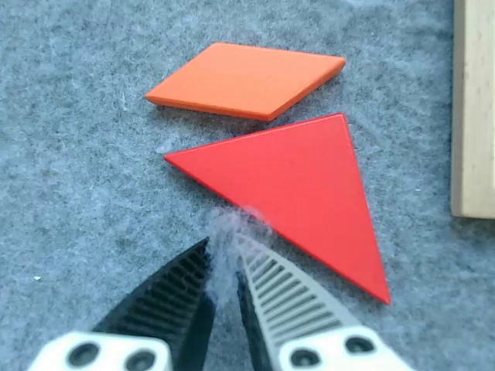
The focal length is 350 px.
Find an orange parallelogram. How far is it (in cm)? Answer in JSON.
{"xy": [244, 81], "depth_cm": 12.6}
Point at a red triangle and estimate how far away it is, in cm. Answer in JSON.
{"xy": [293, 181], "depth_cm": 12.1}
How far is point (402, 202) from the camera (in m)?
0.12
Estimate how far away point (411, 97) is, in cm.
12.6
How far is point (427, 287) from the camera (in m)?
0.12
